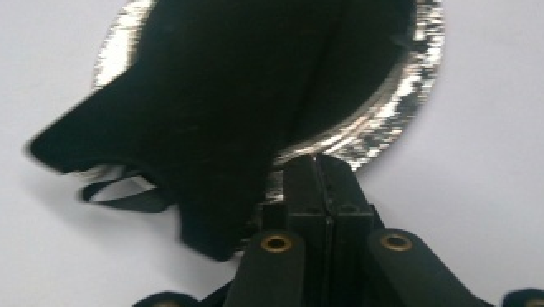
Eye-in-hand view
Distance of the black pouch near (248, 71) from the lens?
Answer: approx. 127 mm
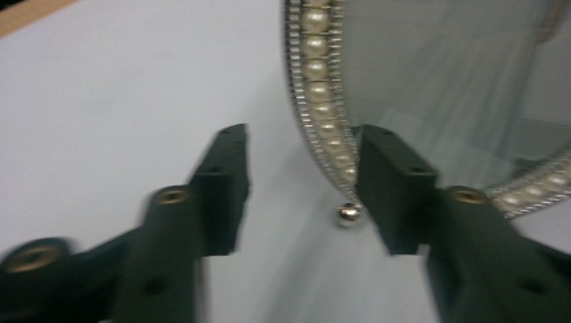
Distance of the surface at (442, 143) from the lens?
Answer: approx. 169 mm
